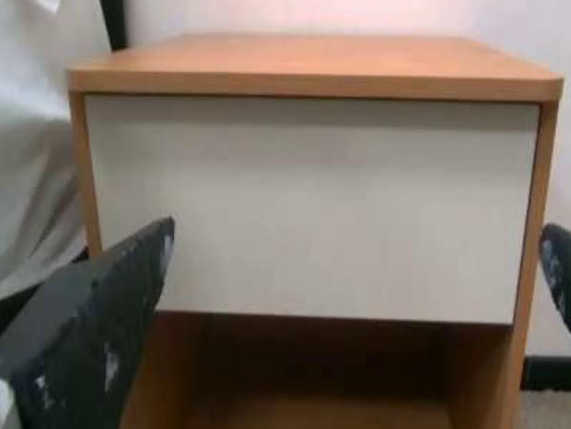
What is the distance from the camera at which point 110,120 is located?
381 mm

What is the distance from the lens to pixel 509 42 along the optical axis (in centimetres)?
62.6

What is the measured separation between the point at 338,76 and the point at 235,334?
0.50m

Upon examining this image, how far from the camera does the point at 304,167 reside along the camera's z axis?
1.226 feet

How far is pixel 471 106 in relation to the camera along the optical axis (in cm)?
34.5

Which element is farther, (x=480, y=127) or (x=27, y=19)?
(x=27, y=19)

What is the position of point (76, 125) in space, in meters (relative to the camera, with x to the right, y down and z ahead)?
(-0.168, -0.053, 0.386)

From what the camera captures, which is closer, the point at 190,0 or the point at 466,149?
the point at 466,149

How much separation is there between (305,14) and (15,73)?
37.3cm

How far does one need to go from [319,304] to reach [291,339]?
36.6 centimetres

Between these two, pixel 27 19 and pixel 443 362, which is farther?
pixel 443 362

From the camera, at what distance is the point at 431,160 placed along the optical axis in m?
0.36

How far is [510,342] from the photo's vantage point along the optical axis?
1.304ft

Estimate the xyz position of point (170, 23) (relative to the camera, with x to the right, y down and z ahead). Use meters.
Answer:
(-0.163, -0.205, 0.680)

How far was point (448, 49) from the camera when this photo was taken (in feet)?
1.57

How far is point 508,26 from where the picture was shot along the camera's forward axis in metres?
0.62

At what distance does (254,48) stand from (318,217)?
0.19 m

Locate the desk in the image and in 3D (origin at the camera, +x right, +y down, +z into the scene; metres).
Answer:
(311, 203), at (0.022, -0.007, 0.381)
